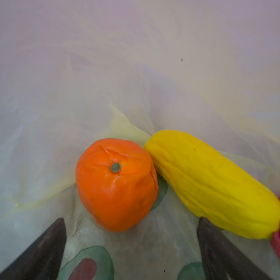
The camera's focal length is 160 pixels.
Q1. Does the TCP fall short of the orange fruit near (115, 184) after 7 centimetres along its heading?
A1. No.

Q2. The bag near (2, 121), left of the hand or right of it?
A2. Left.

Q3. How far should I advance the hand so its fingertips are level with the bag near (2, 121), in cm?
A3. 17.6 centimetres.

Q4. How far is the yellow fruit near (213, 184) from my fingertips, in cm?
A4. 7.6 centimetres.

